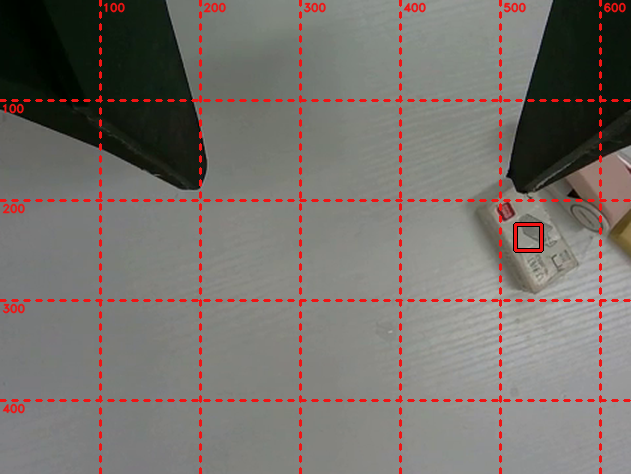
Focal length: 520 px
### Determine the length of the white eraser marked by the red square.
56 mm

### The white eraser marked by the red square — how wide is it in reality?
32 mm

